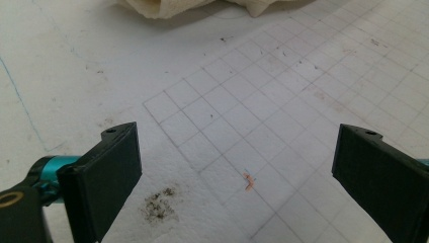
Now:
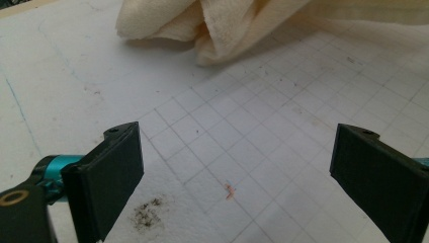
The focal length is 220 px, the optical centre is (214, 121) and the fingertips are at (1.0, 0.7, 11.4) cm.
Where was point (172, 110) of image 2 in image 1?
[183, 93]
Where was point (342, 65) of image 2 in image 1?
[366, 47]
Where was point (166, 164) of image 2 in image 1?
[178, 151]
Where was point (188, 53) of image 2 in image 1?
[199, 28]
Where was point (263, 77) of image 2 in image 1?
[281, 58]
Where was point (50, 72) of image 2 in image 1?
[47, 48]
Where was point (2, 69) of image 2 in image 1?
out of view
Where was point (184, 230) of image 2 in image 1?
[200, 222]
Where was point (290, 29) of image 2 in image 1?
[309, 8]
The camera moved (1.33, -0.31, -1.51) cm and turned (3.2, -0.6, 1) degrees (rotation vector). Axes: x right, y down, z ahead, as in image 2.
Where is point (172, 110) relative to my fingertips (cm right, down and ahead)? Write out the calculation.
Match in image 1: (183, 93)
Lens distortion: small
With the camera's turn undone = (183, 93) rotated by (-3.2, 0.6, -1) degrees = (185, 106)
Parallax in x = 185 - 172 = 13 px
Pixels from centre = 185 - 214 = -29 px
Depth = (focal length * move right - pixels from centre * move ahead) / parallax = (220 * 1.33 - (-29) * (-1.51)) / 13 = (292.6 - 43.79) / 13 = 248.81 / 13 = 19.1 cm
Right of the camera = (x - centre x) * depth / focal length = (172 - 214) * 19.1 / 220 = -3.6 cm
Down from the camera = (y - centre y) * depth / focal length = (110 - 121) * 19.1 / 220 = -1.0 cm
Offset = (right, down, depth) - fingertips = (-3.6, -1.0, 19.1) - (1.0, 0.7, 11.4) = (-4.6, -1.7, 7.7) cm
Between the fingers? no
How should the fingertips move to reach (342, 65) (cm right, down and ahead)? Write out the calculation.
Match in image 1: (366, 47)
Lens distortion: small
With the camera's turn undone = (366, 47) rotated by (-3.2, 0.6, -1) degrees = (366, 57)
Parallax in x = 366 - 342 = 24 px
Pixels from centre = 366 - 214 = 152 px
Depth = (focal length * move right - pixels from centre * move ahead) / parallax = (220 * 1.33 - 152 * (-1.51)) / 24 = (292.6 - (-229.52)) / 24 = 522.12 / 24 = 21.8 cm
Right of the camera = (x - centre x) * depth / focal length = (342 - 214) * 21.8 / 220 = 12.7 cm
Down from the camera = (y - centre y) * depth / focal length = (65 - 121) * 21.8 / 220 = -5.5 cm
Offset = (right, down, depth) - fingertips = (12.7, -5.5, 21.8) - (1.0, 0.7, 11.4) = (11.7, -6.2, 10.4) cm
Between the fingers? no
